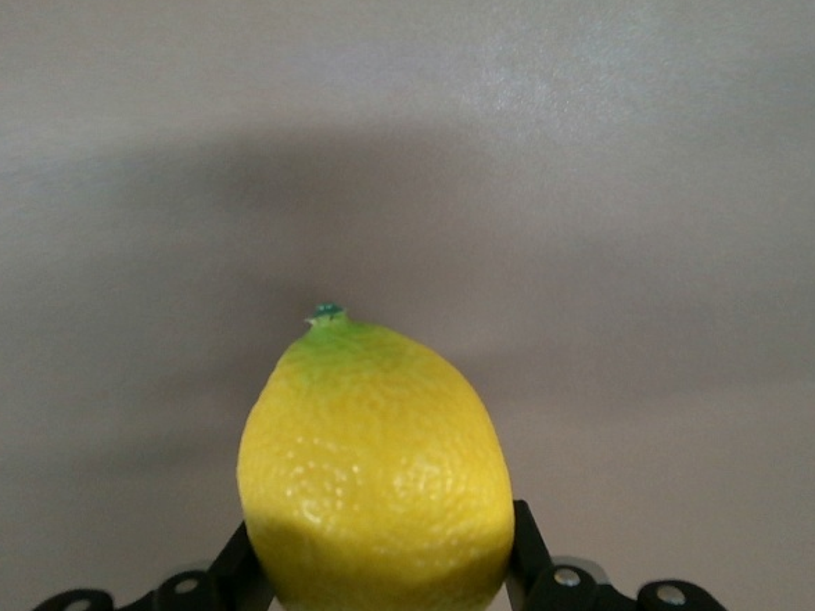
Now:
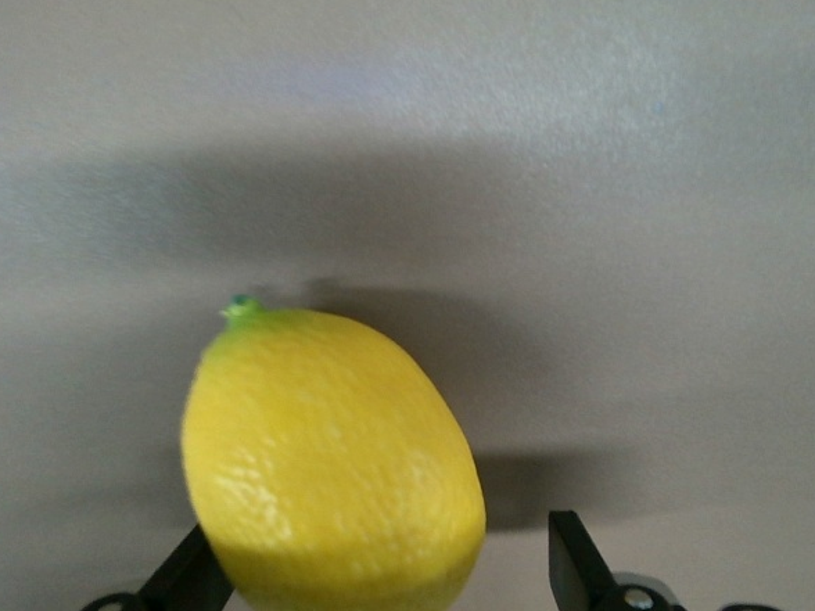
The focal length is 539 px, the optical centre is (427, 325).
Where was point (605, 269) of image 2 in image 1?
[786, 140]
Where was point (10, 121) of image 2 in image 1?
[420, 34]
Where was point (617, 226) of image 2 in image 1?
[798, 111]
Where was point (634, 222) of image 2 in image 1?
[809, 108]
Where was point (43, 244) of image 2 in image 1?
[425, 117]
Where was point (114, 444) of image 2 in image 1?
[446, 259]
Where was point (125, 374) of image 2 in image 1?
[463, 209]
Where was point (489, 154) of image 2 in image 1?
[724, 62]
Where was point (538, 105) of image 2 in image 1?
[759, 30]
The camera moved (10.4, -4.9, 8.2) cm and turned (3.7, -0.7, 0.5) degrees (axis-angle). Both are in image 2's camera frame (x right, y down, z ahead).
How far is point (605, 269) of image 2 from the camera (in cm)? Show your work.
Same point in image 1: (786, 140)
Lens distortion: small
With the camera's turn undone = (786, 140) rotated by (-3.7, 0.7, -0.5) degrees = (787, 174)
Shift in x = 787 − 605 = 182 px
Pixels from centre = 787 − 427 = 360 px
Depth = (focal length × move right − pixels from centre × move ahead) ÷ shift = (539 × 10.4 − 360 × 8.2) ÷ 182 = (5605.6 − 2952) ÷ 182 = 2653.6 ÷ 182 = 14.6 cm
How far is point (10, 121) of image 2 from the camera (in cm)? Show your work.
Same point in image 1: (420, 34)
Lens distortion: small
With the camera's turn undone = (420, 34) rotated by (-3.7, 0.7, -0.5) degrees = (424, 78)
Shift in x = 424 − 10 = 414 px
Pixels from centre = 424 − 427 = -3 px
Depth = (focal length × move right − pixels from centre × move ahead) ÷ shift = (539 × 10.4 − (-3) × 8.2) ÷ 414 = (5605.6 − (-24.6)) ÷ 414 = 5630.2 ÷ 414 = 13.6 cm
